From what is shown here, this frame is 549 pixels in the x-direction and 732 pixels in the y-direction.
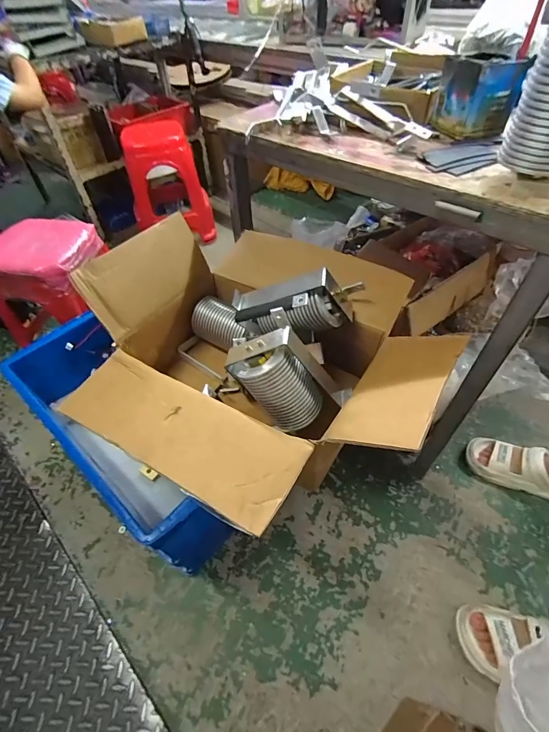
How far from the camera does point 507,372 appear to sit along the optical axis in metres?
0.779

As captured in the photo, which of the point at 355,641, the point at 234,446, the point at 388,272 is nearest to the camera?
the point at 234,446

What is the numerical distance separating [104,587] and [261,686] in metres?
0.437

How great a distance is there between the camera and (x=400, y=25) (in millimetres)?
1296

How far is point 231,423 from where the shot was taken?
0.508 meters

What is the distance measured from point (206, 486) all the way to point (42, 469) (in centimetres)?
93.7

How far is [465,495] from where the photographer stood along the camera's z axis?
3.178 ft

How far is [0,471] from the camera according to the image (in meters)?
1.100

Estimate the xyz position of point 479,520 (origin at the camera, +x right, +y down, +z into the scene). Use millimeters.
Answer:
(538, 404, 925)

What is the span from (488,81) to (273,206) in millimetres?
1734

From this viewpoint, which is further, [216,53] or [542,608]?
[216,53]

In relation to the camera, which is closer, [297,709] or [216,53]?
[297,709]

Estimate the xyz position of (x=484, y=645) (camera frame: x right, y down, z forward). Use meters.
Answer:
(0.437, 0.583, 0.738)

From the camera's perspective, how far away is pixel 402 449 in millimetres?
414

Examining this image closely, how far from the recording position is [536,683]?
0.296 m

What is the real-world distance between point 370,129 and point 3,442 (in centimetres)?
136.6

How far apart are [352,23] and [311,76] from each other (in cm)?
82.8

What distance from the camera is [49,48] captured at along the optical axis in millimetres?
1438

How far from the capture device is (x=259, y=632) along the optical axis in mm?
799

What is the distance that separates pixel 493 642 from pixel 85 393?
94.6 cm

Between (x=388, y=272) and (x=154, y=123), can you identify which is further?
(x=154, y=123)

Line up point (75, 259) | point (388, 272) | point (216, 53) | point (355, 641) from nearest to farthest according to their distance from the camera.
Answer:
point (388, 272) → point (355, 641) → point (75, 259) → point (216, 53)

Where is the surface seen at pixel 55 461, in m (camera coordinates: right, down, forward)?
(-0.698, 0.304, 1.126)
